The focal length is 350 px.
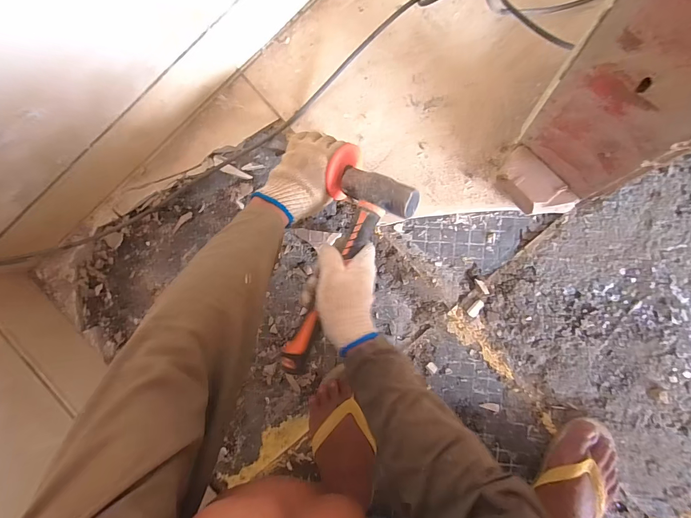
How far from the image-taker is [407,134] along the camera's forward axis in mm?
537

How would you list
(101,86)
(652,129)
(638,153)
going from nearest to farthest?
(652,129) → (638,153) → (101,86)

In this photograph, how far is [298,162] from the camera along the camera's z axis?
1.482 feet

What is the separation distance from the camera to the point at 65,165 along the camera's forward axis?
1.499 ft

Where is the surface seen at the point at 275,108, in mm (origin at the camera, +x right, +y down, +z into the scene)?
(-110, -238, 547)

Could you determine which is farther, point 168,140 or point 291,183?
point 168,140

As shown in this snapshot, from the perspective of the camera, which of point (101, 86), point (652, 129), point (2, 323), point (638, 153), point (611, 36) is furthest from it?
point (2, 323)

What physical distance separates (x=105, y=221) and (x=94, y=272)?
89mm

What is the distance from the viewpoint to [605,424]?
0.548m

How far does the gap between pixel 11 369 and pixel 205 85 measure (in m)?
0.467

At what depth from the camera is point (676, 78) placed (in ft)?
0.841

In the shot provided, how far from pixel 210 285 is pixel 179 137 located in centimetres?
35.7

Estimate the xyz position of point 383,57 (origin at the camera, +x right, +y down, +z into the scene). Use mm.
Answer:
(60, -313, 539)

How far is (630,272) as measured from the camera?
0.537 m

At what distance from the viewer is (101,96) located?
1.358ft

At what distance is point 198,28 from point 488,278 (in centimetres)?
53.8

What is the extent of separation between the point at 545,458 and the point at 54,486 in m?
0.623

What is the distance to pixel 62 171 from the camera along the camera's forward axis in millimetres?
461

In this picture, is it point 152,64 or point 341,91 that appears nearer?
point 152,64

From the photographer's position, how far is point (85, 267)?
23.02 inches

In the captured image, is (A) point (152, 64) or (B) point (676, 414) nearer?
(A) point (152, 64)

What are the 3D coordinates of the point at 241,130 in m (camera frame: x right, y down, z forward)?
(-0.167, -0.206, 0.556)

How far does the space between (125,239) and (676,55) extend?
699mm
